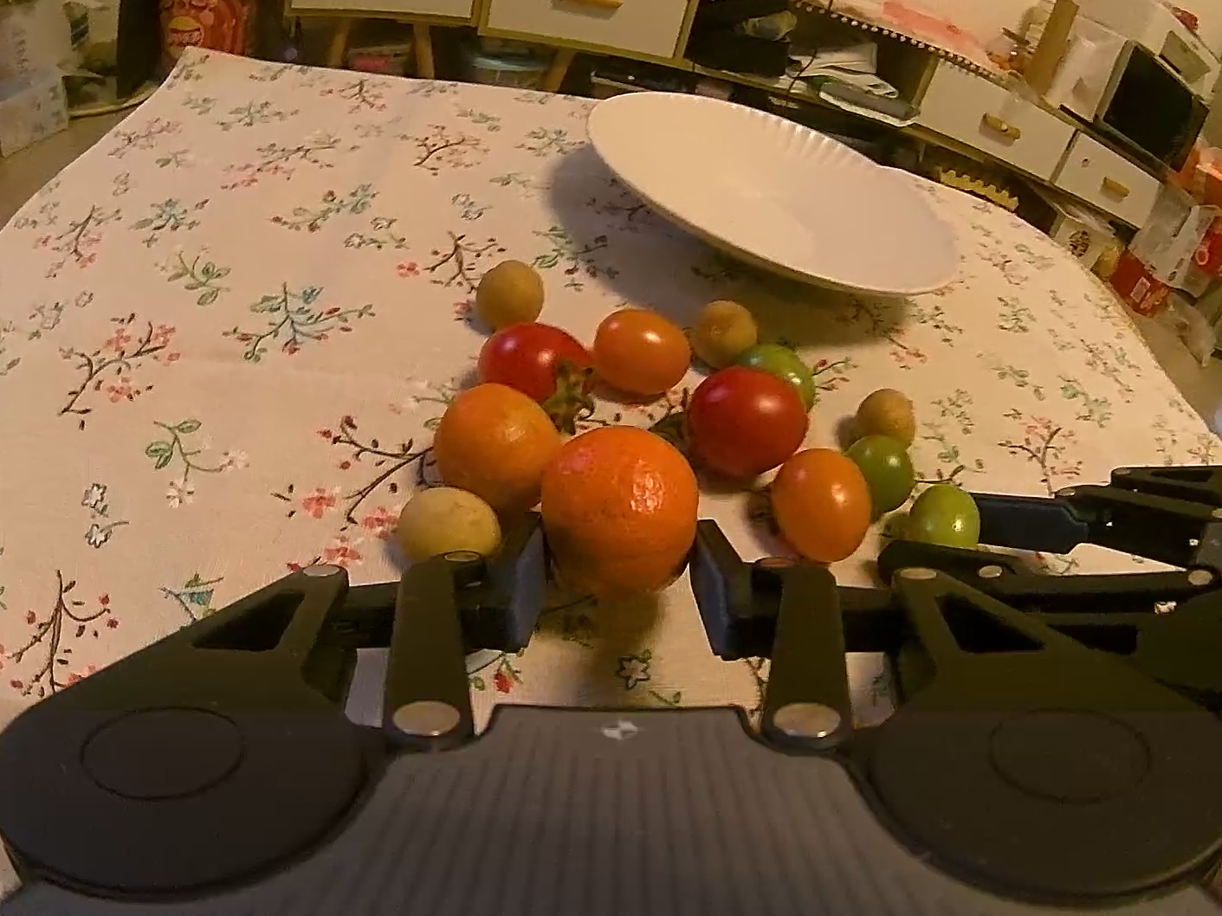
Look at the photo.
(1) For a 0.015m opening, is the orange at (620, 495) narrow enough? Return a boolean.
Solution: False
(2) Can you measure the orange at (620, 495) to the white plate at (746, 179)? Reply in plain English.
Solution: The estimated distance from the white plate at (746, 179) to the orange at (620, 495) is 0.292m.
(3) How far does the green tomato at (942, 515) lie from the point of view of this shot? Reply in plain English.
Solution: In this image, the depth of the green tomato at (942, 515) is roughly 0.187m.
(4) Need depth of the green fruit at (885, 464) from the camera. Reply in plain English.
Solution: From where the picture was taken, the green fruit at (885, 464) is about 0.206m away.
